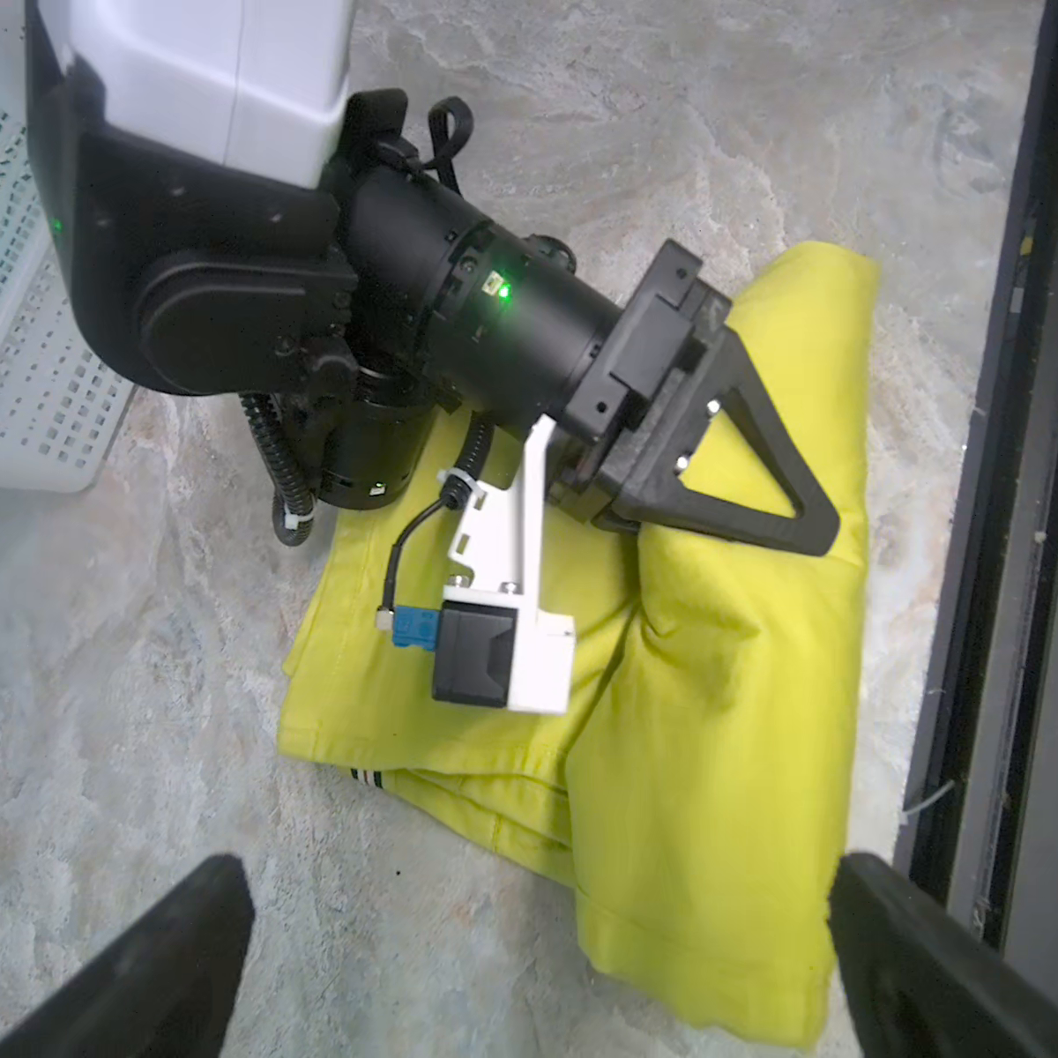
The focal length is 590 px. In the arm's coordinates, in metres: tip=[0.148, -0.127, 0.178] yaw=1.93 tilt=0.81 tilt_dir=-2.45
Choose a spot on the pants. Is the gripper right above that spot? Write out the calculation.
Pants: pixel (710, 778)
Where the gripper would land: (654, 793)
Error right in the picture ≈ 0.019 m
Error up in the picture ≈ 0.006 m
Picture right, in the arm's axes = (cos(yaw), sin(yaw)) = (cos(1.93), sin(1.93)) = (-0.352, 0.936)
Picture up, in the arm's axes = (-sin(yaw), cos(yaw)) = (-0.936, -0.352)
Move = error right × picture right + error up × picture up = 0.019 × (-0.352, 0.936) + 0.006 × (-0.936, -0.352) = (-0.012, 0.016) m
New position = tip + move = (0.148, -0.127) + (-0.012, 0.016) = (0.136, -0.111) m
Length of the move = √((-0.012)² + 0.016²) = 0.02000 m
Lined up (within 0.02 m)? 0.02000 ≥ 0.02, so no
